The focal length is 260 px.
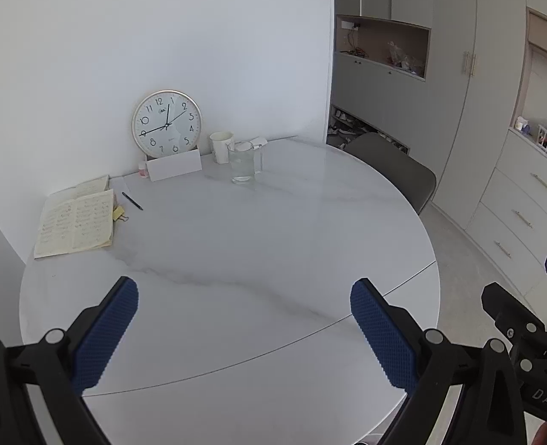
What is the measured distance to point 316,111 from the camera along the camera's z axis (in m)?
1.139

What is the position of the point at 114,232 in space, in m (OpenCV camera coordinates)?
(-0.470, 0.035, 0.678)

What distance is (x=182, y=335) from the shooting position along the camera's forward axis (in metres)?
0.480

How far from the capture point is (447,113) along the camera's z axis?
5.100 ft

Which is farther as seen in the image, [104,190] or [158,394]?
[104,190]

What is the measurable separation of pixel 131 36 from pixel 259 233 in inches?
30.17

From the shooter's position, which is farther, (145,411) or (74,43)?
(74,43)

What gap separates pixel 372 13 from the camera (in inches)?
67.09

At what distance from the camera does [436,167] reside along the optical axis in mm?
1843

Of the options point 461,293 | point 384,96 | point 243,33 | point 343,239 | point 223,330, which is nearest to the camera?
point 223,330

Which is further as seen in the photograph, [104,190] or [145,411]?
[104,190]

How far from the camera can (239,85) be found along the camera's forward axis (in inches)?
35.41

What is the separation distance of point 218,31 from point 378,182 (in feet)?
2.583

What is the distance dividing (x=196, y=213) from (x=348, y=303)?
49.0 cm

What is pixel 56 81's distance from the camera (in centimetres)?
55.5

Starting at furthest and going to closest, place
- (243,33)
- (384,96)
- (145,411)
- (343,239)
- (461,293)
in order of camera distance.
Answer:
1. (384,96)
2. (461,293)
3. (243,33)
4. (343,239)
5. (145,411)

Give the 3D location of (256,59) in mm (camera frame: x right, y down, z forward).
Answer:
(-51, -615, 860)

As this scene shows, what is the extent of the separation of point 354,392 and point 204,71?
1029mm

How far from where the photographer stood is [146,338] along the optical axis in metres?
0.462

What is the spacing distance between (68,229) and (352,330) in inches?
33.17

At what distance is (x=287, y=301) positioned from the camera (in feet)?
1.822

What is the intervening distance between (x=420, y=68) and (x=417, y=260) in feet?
6.332

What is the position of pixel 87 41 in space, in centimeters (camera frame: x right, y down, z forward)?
(-58.4, -58.9, 53.5)
